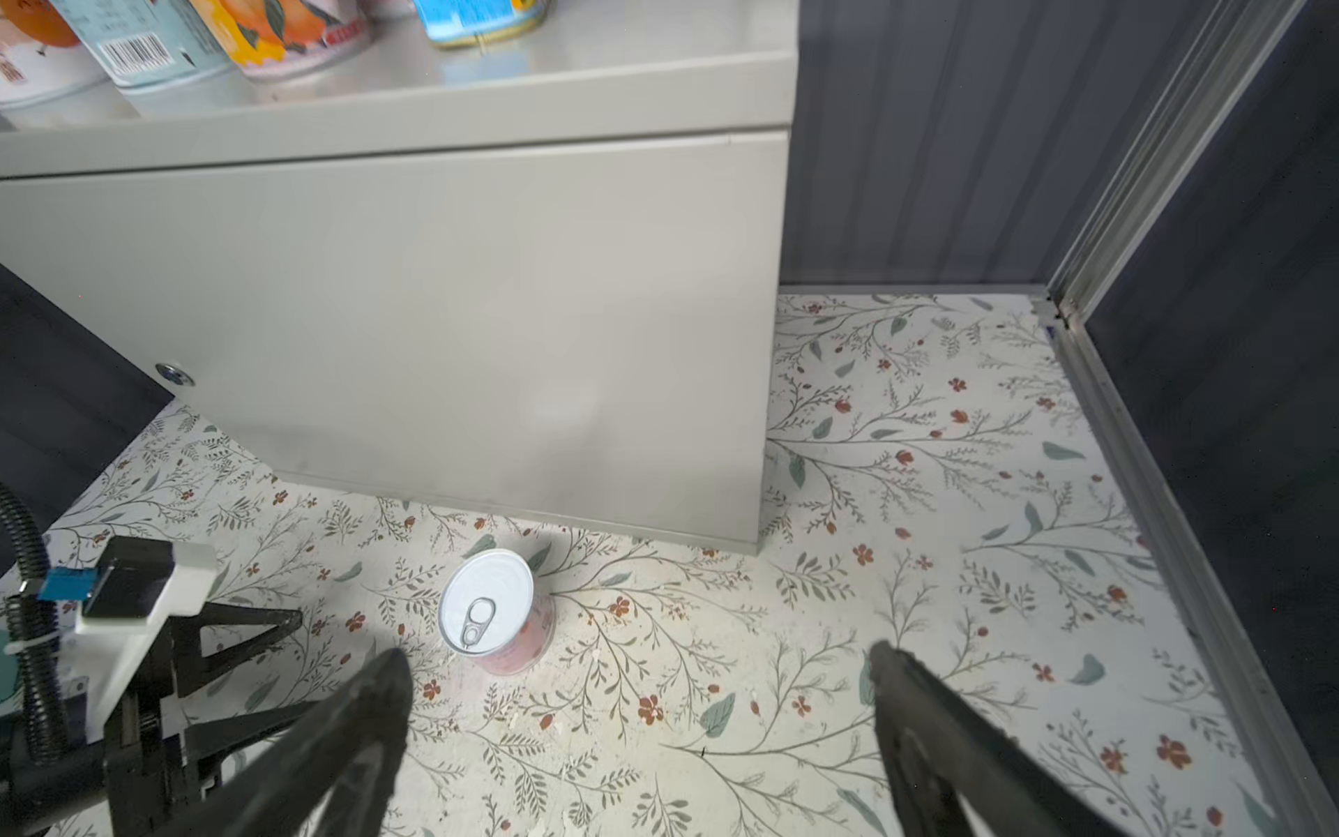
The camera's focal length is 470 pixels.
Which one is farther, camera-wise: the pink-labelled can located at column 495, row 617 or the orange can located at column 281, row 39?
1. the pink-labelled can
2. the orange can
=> 1
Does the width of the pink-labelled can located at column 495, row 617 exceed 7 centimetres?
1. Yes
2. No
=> 1
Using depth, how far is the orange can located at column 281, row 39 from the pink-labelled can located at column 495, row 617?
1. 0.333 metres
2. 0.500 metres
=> 1
